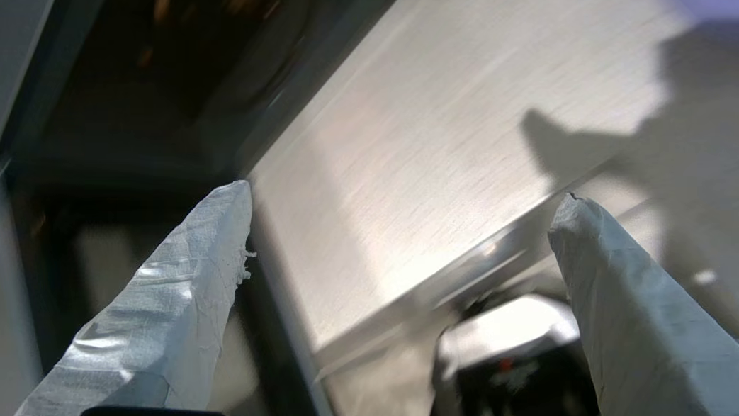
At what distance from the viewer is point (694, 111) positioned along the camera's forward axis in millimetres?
320

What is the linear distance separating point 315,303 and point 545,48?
35.4 cm

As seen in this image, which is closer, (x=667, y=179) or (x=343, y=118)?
(x=667, y=179)

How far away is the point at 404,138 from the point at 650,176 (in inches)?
8.53

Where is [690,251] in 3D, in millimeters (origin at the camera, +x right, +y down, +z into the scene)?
(222, 31, 322)

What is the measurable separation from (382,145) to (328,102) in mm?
95

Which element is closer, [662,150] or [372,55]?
[662,150]

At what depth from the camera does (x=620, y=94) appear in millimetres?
347

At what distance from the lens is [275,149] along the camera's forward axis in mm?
583

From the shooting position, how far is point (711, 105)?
314 mm

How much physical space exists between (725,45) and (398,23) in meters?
0.271

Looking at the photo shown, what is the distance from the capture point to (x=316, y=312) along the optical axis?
0.537 meters

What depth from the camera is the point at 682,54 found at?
1.063 feet

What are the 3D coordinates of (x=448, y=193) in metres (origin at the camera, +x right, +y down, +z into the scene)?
(0.073, -0.014, 0.435)

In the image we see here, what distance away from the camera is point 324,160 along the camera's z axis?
529 millimetres

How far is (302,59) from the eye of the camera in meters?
0.504

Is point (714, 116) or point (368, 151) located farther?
point (368, 151)

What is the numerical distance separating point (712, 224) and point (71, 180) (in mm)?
535

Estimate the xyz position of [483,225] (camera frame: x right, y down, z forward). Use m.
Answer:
(0.101, 0.016, 0.413)

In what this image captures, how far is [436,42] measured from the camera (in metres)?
0.444

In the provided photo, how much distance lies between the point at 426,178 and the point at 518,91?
0.370 ft
